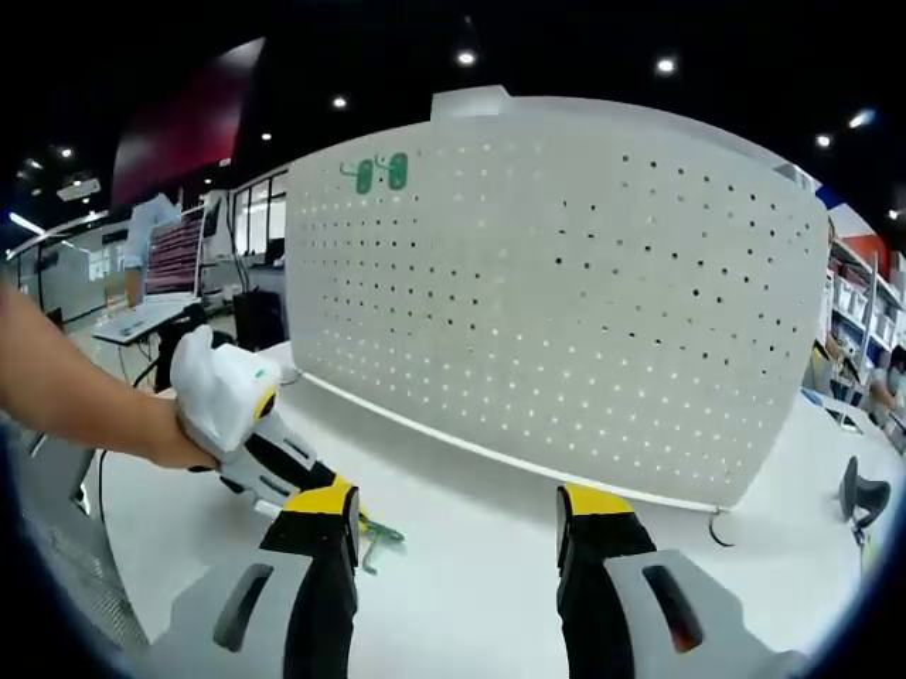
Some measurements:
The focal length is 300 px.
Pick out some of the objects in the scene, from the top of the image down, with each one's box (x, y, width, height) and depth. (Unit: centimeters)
- white pegboard: [286, 116, 541, 390]; 22.6 cm
- green hook: [361, 515, 44, 61]; 22.4 cm

